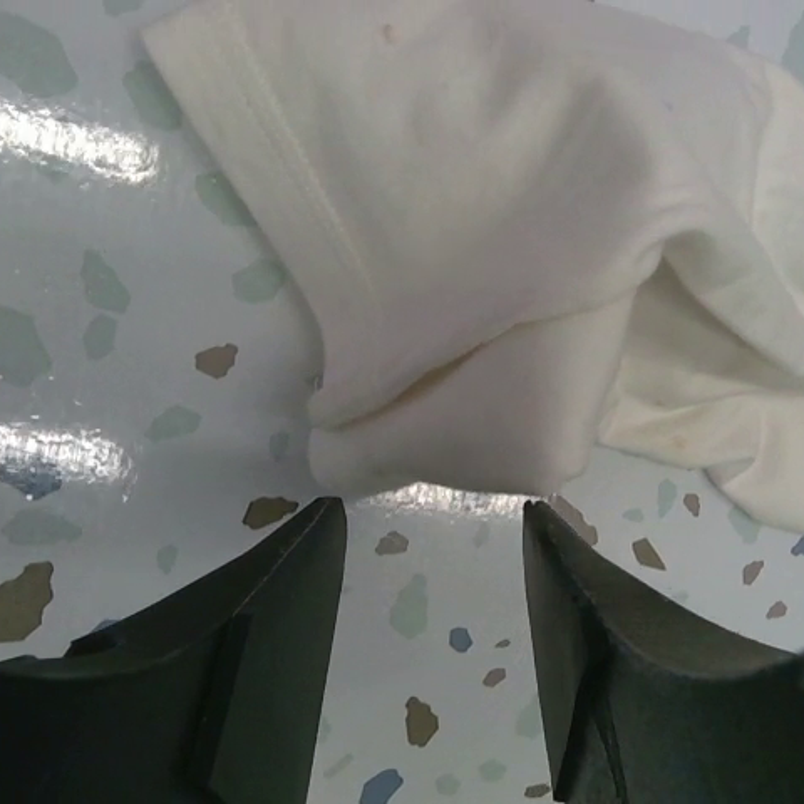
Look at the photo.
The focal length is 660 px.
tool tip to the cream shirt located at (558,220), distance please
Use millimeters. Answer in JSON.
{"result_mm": 69}
